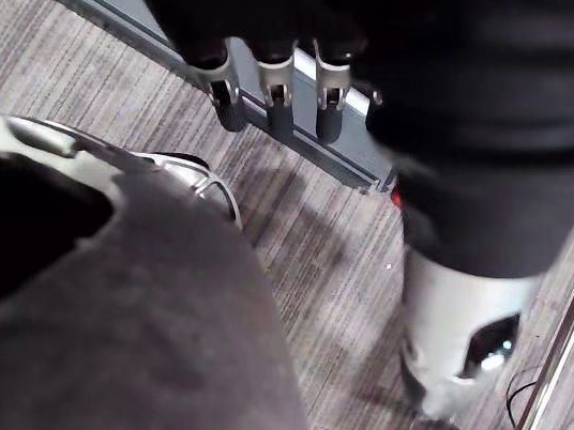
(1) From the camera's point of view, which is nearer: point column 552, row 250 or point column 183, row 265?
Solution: point column 552, row 250
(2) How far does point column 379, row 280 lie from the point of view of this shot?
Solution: 25.4 in
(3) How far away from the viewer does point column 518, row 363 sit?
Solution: 28.0 in
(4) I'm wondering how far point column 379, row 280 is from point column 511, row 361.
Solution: 15.3 in
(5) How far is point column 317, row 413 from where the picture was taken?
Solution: 25.2 in
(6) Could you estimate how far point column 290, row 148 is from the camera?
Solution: 23.6 in
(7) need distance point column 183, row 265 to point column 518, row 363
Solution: 34.8 in
